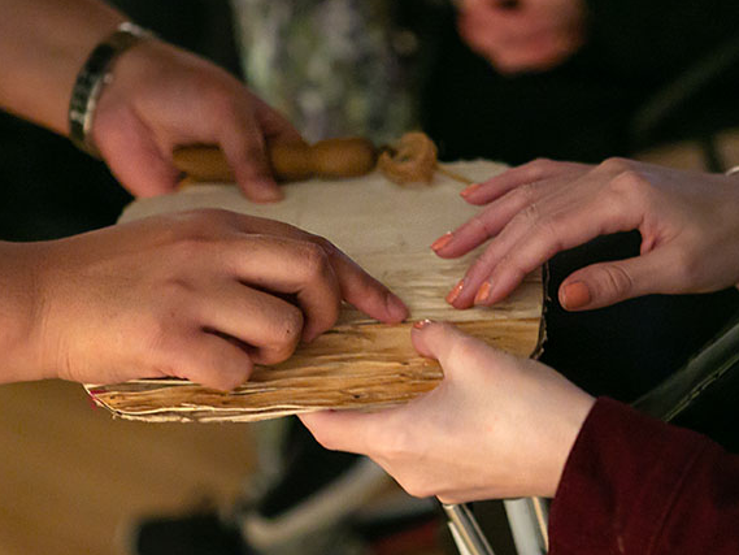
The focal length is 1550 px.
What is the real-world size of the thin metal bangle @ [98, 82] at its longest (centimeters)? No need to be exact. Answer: 7
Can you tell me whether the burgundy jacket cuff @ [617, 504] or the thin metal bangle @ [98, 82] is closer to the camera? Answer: burgundy jacket cuff
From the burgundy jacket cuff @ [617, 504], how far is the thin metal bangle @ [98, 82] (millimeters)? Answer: 404
